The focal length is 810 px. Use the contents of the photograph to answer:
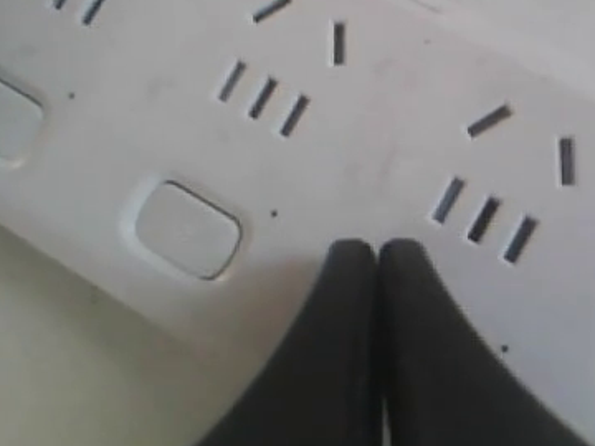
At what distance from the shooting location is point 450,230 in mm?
115

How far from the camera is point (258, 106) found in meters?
0.122

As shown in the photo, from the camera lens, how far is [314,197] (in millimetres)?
119

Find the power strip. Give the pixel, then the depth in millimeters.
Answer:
[382, 93], 118 millimeters

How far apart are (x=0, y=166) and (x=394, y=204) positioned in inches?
2.37

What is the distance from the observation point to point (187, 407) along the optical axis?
0.138m

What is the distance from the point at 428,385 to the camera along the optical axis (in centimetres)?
8.2

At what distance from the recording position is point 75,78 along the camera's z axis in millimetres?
128

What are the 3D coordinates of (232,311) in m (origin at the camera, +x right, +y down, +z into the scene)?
(-0.009, 0.013, 0.120)

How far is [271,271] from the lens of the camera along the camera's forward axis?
0.119m

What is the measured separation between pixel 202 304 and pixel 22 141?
1.50 inches

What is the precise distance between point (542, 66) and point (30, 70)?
0.257 ft

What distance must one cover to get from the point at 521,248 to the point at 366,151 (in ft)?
0.086

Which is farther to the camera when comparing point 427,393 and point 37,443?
point 37,443

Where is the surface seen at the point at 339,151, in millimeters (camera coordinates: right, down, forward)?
(6, -11, 119)

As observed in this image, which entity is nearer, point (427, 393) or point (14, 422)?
point (427, 393)

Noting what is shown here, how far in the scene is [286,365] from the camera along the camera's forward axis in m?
0.087
